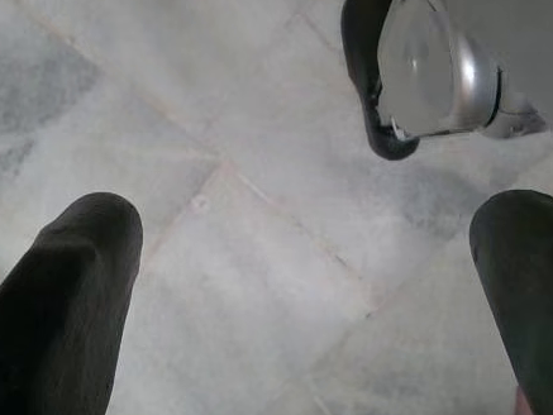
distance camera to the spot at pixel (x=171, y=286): 66 cm
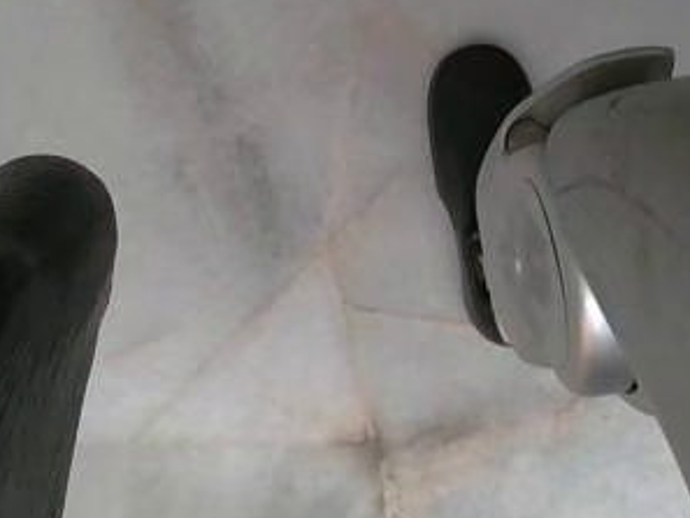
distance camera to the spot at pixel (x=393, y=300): 61 cm
